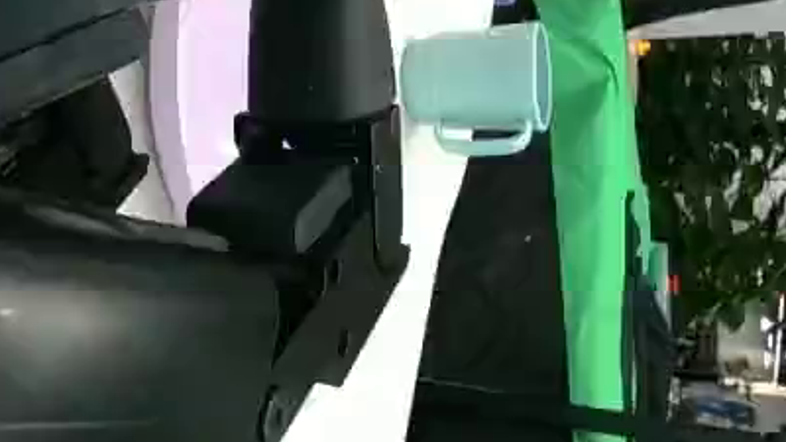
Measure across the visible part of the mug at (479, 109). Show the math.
Physical size: about 9.0 cm
Edge pixels: (470, 33), (486, 156)
Size in pixels = sqrt((486 - 470)^2 + (156 - 33)^2) = 124 px
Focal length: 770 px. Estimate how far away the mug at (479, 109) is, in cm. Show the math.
Depth = focal length * physical size / size in pixels = 770 * 9.0 / 124 = 55.9 cm
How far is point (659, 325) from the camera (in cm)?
137.9
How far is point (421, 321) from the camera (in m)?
0.580
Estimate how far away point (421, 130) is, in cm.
60.6
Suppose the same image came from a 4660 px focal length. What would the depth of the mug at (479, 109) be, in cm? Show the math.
Depth = focal length * physical size / size in pixels = 4660 * 9.0 / 124 = 338.2 cm
